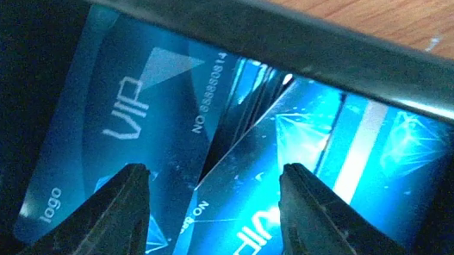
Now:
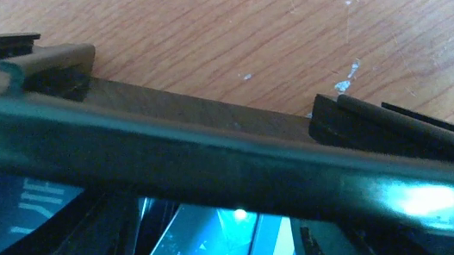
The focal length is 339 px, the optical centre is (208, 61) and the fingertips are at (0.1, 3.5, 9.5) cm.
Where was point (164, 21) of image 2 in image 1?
out of view
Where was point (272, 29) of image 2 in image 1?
out of view
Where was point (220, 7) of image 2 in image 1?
out of view
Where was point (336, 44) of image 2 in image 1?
[418, 15]
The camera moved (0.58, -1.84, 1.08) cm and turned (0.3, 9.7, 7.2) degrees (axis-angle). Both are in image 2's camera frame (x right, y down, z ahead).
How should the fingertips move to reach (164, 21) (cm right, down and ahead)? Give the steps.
In image 1: out of view, so can't triangulate
Depth ≈ 11.9 cm
Right of the camera = (x - centre x) × depth / focal length = (164 - 208) × 11.9 / 339 = -1.5 cm
Down from the camera = (y - centre y) × depth / focal length = (21 - 61) × 11.9 / 339 = -1.4 cm
Offset = (right, down, depth) - fingertips = (-1.5, -1.4, 11.9) - (0.1, 3.5, 9.5) = (-1.6, -4.9, 2.4) cm
If I closed now, would that point be between the fingertips? no
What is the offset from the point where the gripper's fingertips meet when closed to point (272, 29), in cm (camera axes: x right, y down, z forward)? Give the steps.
In image 1: out of view, so can't triangulate
Depth ≈ 12.4 cm
Right of the camera = (x - centre x) × depth / focal length = (272 - 208) × 12.4 / 339 = 2.3 cm
Down from the camera = (y - centre y) × depth / focal length = (29 - 61) × 12.4 / 339 = -1.2 cm
Offset = (right, down, depth) - fingertips = (2.3, -1.2, 12.4) - (0.1, 3.5, 9.5) = (2.2, -4.7, 2.9) cm
If I closed now, would that point be between the fingertips? no
